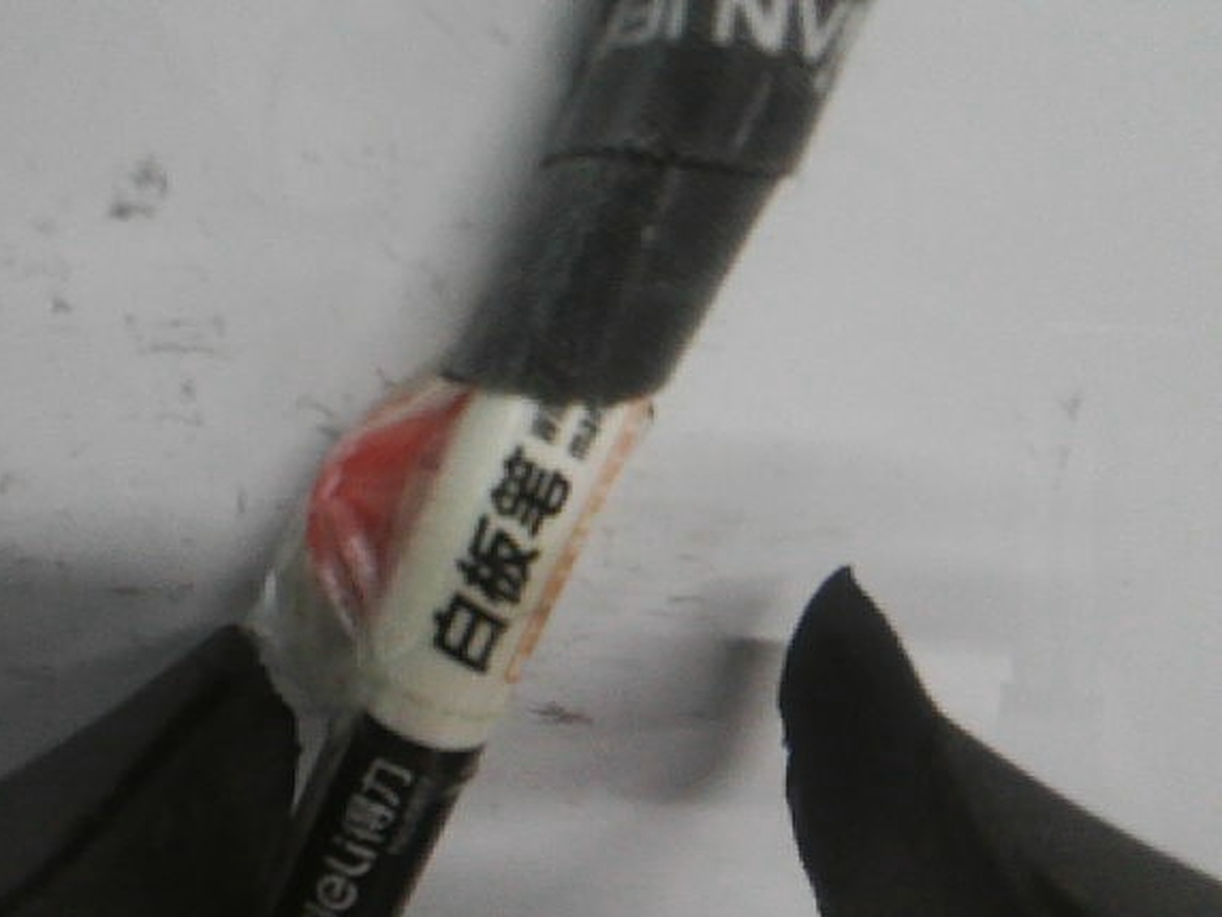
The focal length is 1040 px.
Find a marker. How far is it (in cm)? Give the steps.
Position in the image: (449, 514)
Edges: (378, 407), (590, 519)
Apparent size = √((590 − 378)² + (519 − 407)²) = 240 px
Physical size ≈ 2.5 cm
Depth = focal length × physical size ÷ apparent size = 1040 × 2.5 ÷ 240 = 10.8 cm
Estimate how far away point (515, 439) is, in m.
0.10
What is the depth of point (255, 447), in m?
0.12
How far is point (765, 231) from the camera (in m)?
0.11
